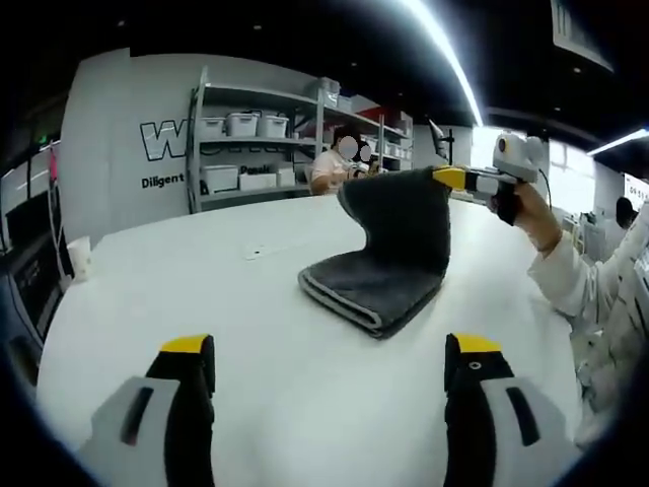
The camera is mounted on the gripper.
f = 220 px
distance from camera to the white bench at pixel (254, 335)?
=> 21 cm
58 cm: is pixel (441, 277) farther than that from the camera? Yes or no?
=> No
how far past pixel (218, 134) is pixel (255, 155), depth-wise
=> 83 cm
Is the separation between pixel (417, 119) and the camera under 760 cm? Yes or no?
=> Yes
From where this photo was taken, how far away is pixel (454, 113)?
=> 450 cm
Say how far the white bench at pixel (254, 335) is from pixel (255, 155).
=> 287 cm
